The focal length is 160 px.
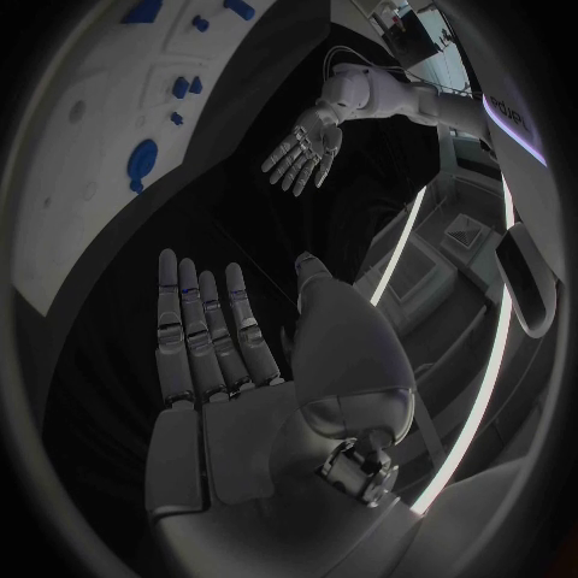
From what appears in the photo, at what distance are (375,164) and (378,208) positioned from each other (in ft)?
0.92

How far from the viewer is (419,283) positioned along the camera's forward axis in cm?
170.7

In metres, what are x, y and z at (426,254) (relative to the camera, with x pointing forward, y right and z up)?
(1.741, 1.997, 0.381)

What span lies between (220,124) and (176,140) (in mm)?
195

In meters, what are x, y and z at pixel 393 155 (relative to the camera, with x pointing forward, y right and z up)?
(0.907, 0.820, 0.804)

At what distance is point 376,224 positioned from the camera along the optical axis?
46.21 inches

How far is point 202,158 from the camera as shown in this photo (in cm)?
43.3

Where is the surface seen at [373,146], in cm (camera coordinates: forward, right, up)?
(89.2, 64.2, 82.2)

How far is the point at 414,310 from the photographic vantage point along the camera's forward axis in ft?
5.39

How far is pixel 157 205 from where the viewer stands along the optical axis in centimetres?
35.7

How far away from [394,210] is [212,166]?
4.517 feet

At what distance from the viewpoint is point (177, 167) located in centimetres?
31.9

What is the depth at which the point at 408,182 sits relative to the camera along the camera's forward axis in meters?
0.99

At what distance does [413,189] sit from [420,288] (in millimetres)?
1166

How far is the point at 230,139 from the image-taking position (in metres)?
0.53

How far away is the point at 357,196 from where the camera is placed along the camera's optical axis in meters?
1.02
